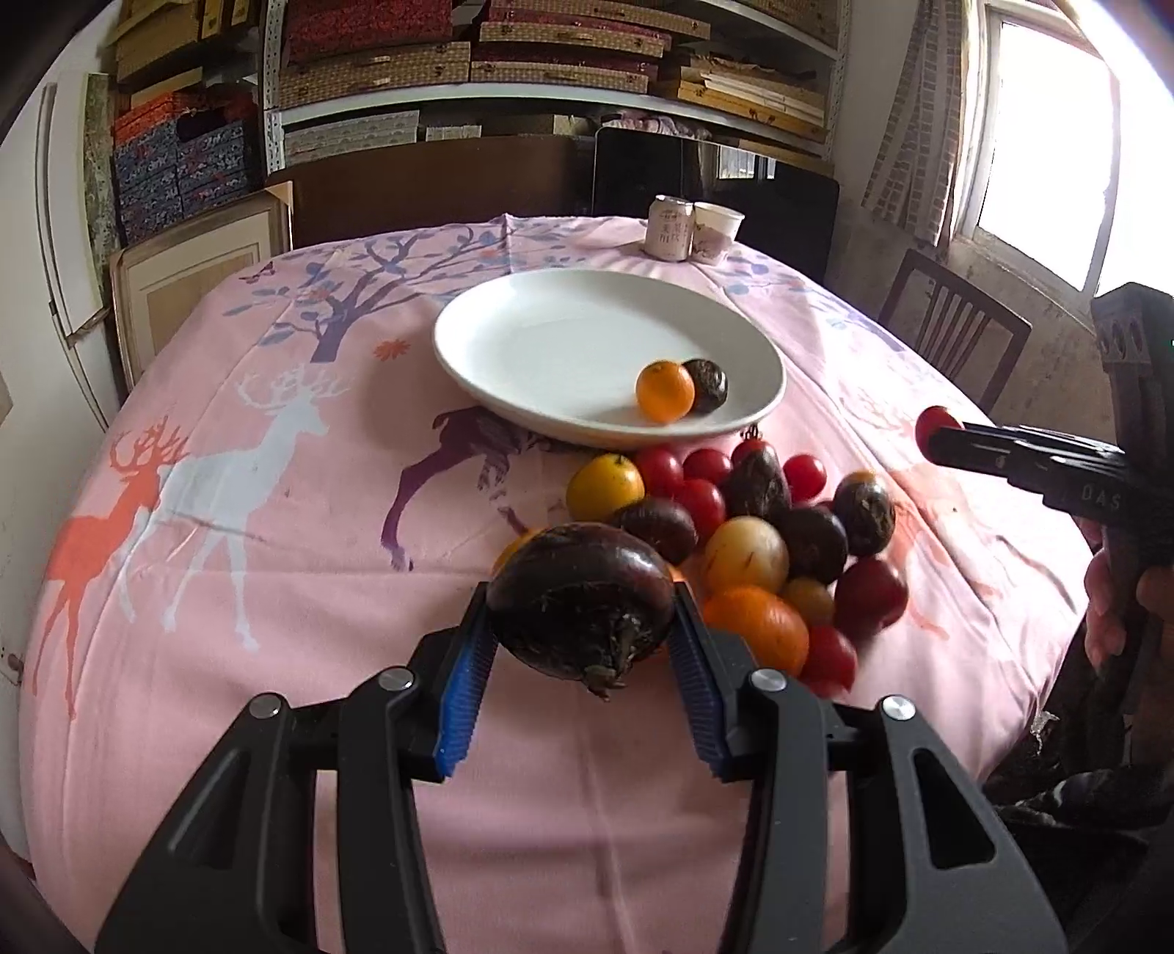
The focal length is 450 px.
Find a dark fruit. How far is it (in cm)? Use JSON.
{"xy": [579, 599], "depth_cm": 10.2}
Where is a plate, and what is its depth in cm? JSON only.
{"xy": [557, 344], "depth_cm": 34.7}
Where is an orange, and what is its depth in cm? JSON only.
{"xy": [664, 390], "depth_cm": 26.5}
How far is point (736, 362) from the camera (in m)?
0.338
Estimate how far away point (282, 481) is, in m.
0.224
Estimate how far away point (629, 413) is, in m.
0.287
